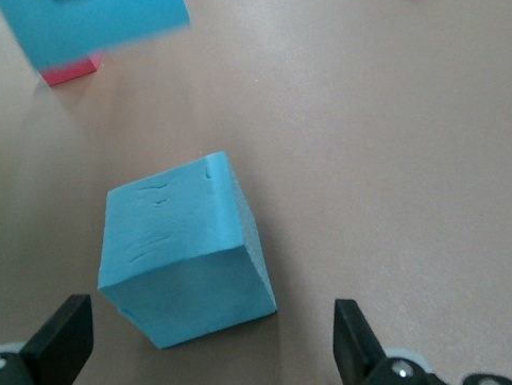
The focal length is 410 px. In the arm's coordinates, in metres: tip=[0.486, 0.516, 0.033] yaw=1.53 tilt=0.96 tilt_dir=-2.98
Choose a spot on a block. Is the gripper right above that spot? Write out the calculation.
Block: at (183, 271)
Going straight down, the gripper lands at: (245, 348)
Error right in the image ≈ -0.011 m
Error up in the image ≈ 0.012 m
Image right, in the arm's axes = (cos(yaw), sin(yaw)) = (cos(1.53), sin(1.53)) = (0.041, 0.999)
Image up, in the arm's axes = (-sin(yaw), cos(yaw)) = (-0.999, 0.041)
Move = error right * image right + error up * image up = -0.011 * (0.041, 0.999) + 0.012 * (-0.999, 0.041) = (-0.012, -0.010) m
New position = tip + move = (0.486, 0.516) + (-0.012, -0.010) = (0.474, 0.506) m
Distance to move = sqrt((-0.012)^2 + (-0.010)^2) = 0.016 m
Lined up (within 0.02 m)? 0.016 < 0.02, so yes
